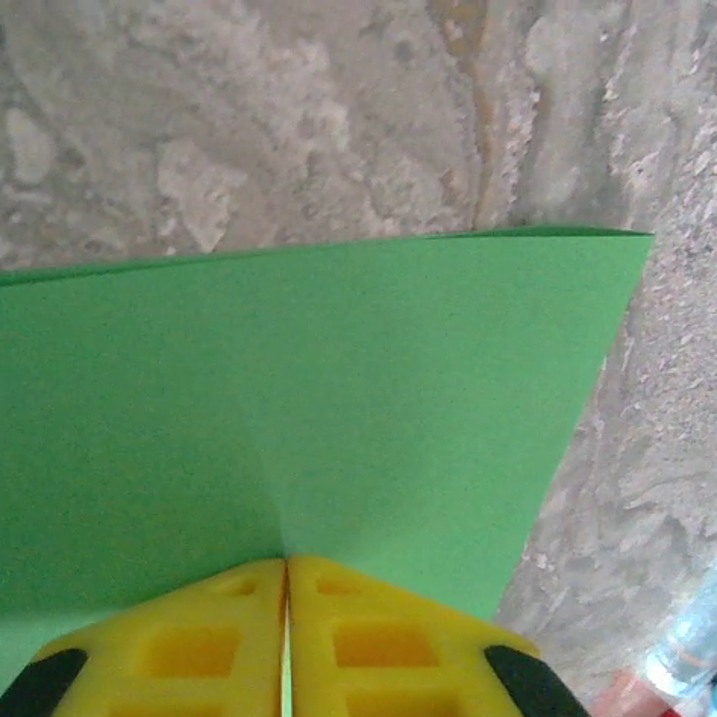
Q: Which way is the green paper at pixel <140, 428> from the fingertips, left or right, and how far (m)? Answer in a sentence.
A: I'd say 0.015 m to the left.
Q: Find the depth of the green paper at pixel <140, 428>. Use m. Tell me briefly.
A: Around 0.064 m.
